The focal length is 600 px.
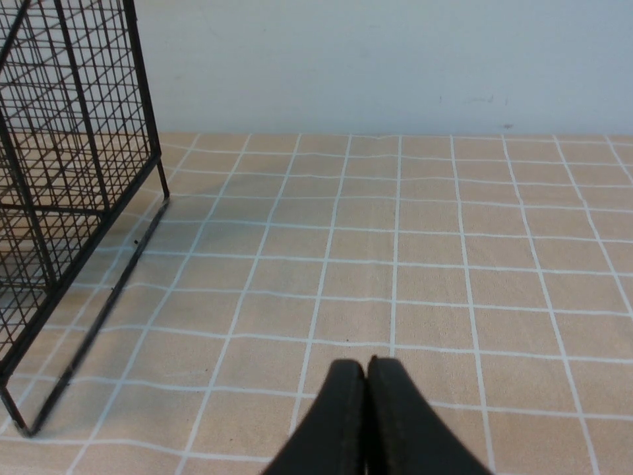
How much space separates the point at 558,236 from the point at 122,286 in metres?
0.312

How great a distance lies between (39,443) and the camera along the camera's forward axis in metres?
0.308

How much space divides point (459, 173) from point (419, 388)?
0.805ft

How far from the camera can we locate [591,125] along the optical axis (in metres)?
0.571

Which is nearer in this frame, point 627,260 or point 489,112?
point 627,260

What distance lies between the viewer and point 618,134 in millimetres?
567

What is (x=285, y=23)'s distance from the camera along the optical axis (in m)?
0.538

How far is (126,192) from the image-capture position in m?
0.419

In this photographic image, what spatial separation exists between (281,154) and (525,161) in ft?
0.726

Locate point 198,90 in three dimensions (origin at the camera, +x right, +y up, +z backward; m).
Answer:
(-0.113, 0.140, -0.583)

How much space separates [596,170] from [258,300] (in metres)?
0.324

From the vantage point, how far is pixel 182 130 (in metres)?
0.609

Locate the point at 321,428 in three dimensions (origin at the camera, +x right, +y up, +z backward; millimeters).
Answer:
(1, -28, -87)

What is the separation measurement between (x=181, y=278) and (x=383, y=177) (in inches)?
7.85

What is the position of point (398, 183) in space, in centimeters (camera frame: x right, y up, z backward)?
(7.0, 4.6, -50.5)

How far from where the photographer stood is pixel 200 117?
1.967 feet

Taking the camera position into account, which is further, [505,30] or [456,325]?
[505,30]

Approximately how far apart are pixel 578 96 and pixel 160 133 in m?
0.401

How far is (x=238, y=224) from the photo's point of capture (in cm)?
46.4

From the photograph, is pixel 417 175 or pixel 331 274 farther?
pixel 417 175

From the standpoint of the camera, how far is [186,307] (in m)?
0.388
